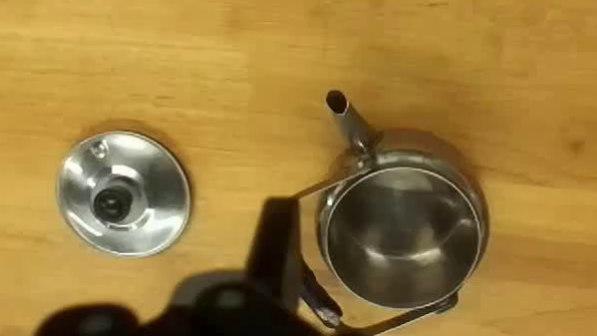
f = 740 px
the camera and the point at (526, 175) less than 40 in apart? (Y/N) Y
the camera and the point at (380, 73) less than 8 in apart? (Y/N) N
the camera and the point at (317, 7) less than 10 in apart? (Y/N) N
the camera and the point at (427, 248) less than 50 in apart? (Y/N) Y
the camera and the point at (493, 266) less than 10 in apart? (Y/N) N
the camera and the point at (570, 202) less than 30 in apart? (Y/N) Y
